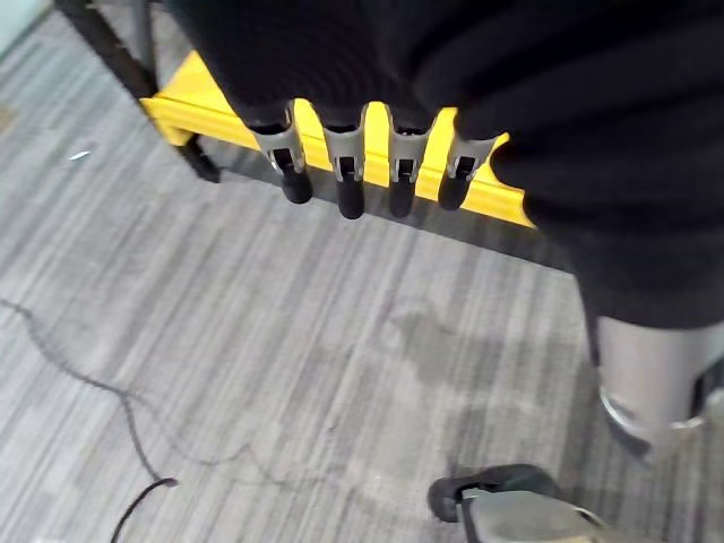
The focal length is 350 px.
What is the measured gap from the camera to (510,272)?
2.161 ft

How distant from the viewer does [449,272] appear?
2.198 feet

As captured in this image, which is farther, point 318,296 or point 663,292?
point 318,296

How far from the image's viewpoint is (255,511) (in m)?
0.575

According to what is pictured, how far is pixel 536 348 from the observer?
0.611m

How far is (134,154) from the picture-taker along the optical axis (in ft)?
2.746

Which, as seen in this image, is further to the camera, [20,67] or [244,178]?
[20,67]

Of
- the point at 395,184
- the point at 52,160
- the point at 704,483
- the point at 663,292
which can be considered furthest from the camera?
the point at 52,160

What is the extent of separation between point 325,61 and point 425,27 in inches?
0.83

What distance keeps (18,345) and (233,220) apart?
1.615 ft

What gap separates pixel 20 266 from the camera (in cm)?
77.0

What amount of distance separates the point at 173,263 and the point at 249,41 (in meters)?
0.775

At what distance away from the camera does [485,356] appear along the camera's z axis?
0.615 metres

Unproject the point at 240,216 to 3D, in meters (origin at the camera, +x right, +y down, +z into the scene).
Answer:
(-0.275, -0.159, 0.756)

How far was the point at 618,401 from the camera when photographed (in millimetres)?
79

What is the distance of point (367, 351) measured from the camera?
634 mm

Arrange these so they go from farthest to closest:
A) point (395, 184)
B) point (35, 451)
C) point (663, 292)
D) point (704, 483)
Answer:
point (35, 451) → point (704, 483) → point (395, 184) → point (663, 292)

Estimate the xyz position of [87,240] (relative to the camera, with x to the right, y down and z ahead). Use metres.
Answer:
(-0.613, -0.110, 0.774)

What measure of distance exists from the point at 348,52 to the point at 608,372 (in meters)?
0.084

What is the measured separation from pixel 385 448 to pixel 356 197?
52.0cm

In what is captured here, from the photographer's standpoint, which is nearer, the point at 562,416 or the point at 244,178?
the point at 562,416

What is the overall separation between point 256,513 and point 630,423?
642 mm

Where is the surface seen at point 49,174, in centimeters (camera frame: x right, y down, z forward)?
(-76.4, -27.7, 84.5)
